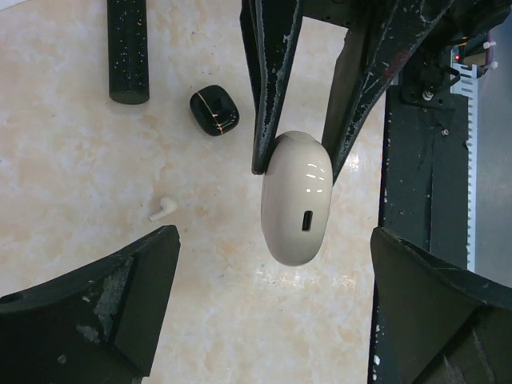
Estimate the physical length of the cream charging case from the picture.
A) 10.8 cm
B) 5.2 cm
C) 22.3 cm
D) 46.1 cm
B
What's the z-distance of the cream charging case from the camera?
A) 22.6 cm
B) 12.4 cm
B
